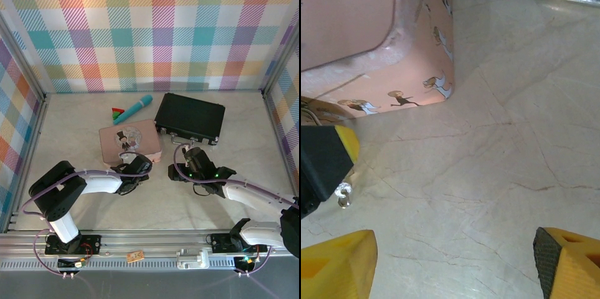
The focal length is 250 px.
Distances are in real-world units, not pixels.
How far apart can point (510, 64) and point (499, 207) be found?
11.3 centimetres

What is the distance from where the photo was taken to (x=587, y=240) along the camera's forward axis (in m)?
0.077

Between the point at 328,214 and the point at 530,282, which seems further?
the point at 328,214

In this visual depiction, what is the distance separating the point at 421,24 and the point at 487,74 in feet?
0.233

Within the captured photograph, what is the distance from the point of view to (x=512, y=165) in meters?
0.180

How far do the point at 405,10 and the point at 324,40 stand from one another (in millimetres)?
58

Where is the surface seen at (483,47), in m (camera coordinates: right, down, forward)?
(0.028, -0.087, 0.207)

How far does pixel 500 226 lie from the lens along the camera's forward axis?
175 millimetres

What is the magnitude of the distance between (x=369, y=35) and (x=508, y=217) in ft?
0.483

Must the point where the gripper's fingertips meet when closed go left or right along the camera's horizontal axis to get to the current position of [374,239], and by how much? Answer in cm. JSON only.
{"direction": "left", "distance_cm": 3.1}

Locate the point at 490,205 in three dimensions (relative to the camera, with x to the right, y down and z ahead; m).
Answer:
(0.030, 0.041, 0.180)

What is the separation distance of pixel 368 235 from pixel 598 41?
0.193 metres

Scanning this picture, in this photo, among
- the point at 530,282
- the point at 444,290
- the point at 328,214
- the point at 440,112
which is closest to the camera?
the point at 530,282

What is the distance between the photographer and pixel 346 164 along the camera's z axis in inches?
7.86

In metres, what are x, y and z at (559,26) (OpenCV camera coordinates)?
(0.083, -0.094, 0.186)

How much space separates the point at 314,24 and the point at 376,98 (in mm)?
64

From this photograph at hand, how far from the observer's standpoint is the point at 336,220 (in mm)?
233

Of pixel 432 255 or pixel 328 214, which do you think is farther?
pixel 328 214

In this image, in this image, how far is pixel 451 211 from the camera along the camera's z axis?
0.191 m

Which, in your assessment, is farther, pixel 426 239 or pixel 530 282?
pixel 426 239

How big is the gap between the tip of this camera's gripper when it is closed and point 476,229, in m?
0.093

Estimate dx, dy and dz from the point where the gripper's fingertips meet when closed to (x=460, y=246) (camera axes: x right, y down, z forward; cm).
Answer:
(0.5, 3.7, 9.1)

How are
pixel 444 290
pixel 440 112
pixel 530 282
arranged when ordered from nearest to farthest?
pixel 530 282 < pixel 444 290 < pixel 440 112

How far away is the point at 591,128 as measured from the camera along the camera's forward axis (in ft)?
0.538

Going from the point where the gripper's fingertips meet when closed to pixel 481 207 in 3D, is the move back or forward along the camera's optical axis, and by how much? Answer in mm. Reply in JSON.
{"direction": "forward", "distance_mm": 90}

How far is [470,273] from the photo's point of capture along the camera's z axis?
0.177 metres

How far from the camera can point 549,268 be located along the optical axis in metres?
0.080
